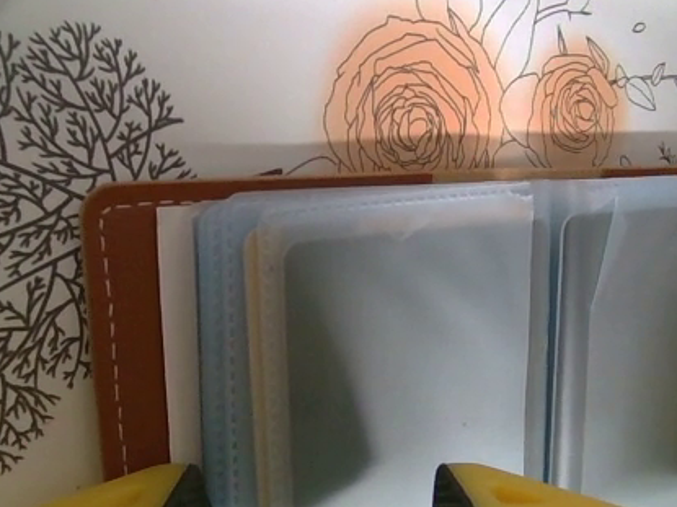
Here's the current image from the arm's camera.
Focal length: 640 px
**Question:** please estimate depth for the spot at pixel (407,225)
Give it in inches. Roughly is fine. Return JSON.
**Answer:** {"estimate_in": 4}

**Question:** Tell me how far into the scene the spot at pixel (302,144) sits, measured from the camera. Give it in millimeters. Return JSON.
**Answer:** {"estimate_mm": 103}

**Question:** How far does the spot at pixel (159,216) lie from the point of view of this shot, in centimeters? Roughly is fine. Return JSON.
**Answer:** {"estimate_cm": 9}

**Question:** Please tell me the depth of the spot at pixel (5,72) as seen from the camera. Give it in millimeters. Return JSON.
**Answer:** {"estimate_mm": 79}

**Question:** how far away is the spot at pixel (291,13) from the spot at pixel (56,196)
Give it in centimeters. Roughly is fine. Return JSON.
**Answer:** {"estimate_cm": 5}

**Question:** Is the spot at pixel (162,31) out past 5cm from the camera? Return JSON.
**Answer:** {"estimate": true}

